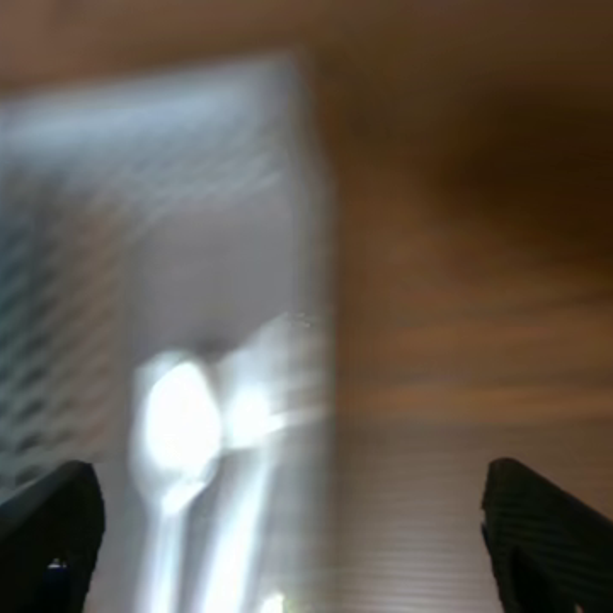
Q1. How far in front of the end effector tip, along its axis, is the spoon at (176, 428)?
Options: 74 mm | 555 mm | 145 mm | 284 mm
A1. 145 mm

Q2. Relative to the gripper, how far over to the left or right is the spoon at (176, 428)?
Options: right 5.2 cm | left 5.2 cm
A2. left 5.2 cm

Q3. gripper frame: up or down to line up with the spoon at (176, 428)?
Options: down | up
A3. down

